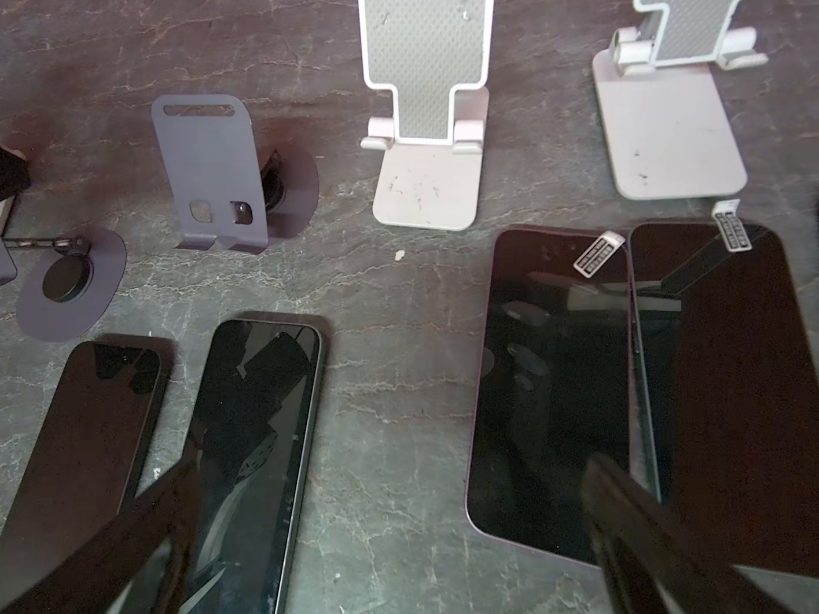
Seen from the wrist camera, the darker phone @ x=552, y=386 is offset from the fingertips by 82 millimetres right.
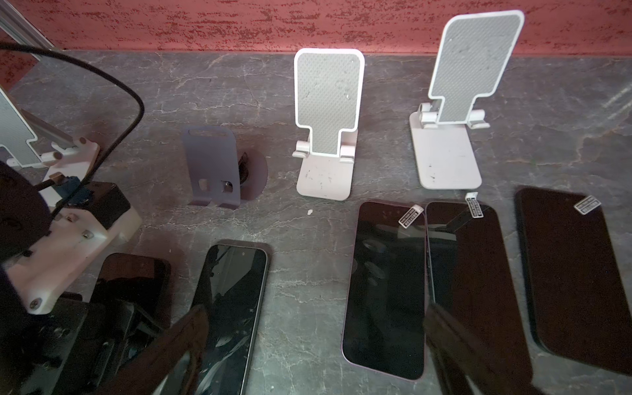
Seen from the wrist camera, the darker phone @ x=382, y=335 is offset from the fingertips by 63 millimetres right.
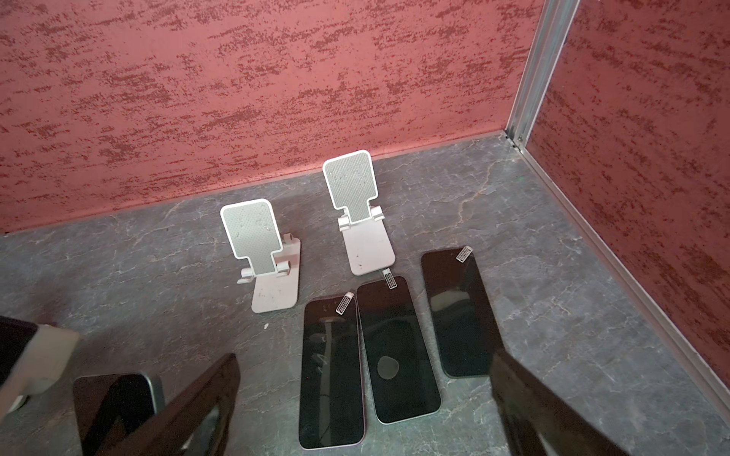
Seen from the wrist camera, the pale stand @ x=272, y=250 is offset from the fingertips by 119 millimetres left.
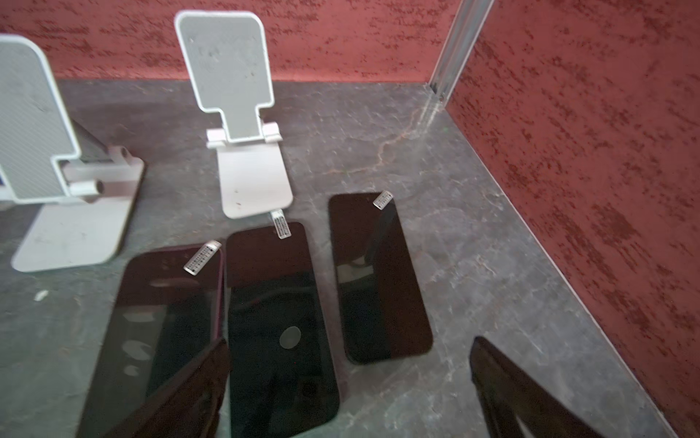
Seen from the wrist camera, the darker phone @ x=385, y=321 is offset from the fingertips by 31 millimetres right.
